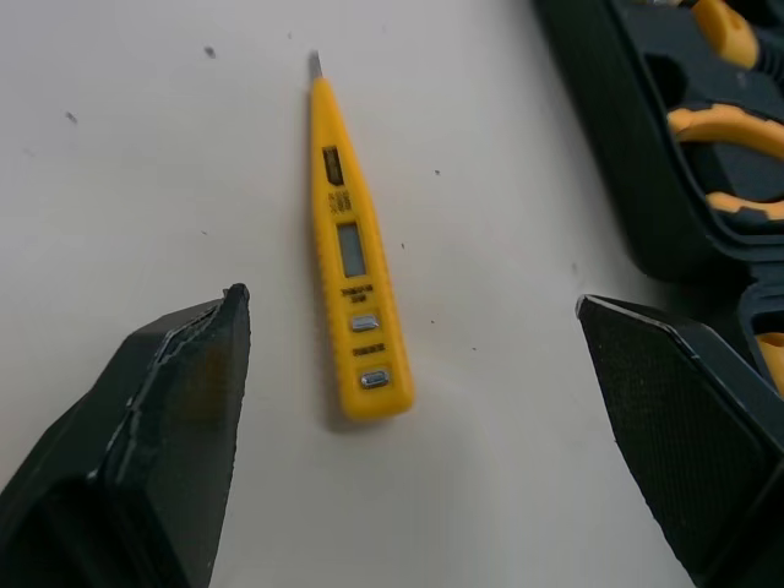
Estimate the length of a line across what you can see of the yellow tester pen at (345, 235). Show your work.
Real size ≈ 1.7 cm
Opposite edges: (316, 241), (379, 230)
Size in the image = sqrt((379 - 316)^2 + (241 - 230)^2) = 64 px
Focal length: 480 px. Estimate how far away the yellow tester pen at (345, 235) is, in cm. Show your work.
Depth = focal length * real size / size in the image = 480 * 1.7 / 64 = 12.8 cm
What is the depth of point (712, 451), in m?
0.062
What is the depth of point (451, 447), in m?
0.121
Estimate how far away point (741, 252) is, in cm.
14.8
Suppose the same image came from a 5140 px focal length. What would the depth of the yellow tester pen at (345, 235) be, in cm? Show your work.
Depth = focal length * real size / size in the image = 5140 * 1.7 / 64 = 136.5 cm
